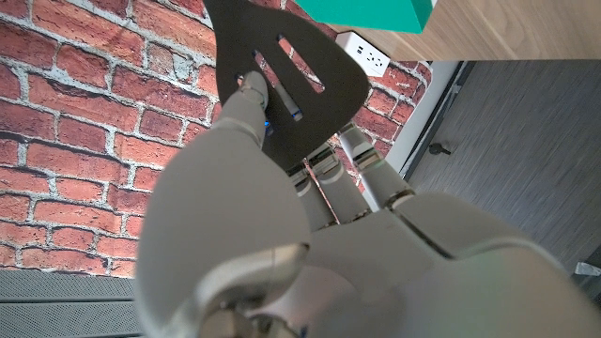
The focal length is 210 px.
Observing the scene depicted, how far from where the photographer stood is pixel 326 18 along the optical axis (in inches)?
11.48

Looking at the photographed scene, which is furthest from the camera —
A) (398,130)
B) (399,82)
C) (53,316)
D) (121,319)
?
(121,319)

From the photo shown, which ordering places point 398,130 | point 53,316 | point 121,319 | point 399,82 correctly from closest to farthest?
point 399,82
point 398,130
point 53,316
point 121,319

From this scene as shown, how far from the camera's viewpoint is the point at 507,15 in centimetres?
25.9

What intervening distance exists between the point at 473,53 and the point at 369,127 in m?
0.407

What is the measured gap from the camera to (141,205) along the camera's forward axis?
575 mm

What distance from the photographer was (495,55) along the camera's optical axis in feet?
1.117

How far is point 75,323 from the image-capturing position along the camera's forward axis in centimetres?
115.6

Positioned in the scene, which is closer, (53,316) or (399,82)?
(399,82)

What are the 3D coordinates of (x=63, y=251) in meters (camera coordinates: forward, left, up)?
(0.569, 0.636, -0.191)

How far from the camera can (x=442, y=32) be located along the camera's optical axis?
0.348 m

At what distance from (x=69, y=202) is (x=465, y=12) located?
2.911ft

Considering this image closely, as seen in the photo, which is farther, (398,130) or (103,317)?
(103,317)

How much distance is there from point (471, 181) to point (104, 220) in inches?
77.79

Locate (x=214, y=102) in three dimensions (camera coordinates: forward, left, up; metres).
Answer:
(0.554, 0.216, 0.177)

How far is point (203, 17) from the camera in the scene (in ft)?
1.541

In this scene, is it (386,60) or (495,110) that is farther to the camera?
(495,110)

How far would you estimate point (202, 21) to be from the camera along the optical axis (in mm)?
472

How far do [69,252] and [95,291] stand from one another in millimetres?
1016

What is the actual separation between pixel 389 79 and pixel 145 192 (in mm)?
780

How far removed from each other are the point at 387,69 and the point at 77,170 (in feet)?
2.867

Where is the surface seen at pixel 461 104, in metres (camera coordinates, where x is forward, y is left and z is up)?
(1.467, -1.168, 0.457)

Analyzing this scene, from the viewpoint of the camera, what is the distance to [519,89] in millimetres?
1234
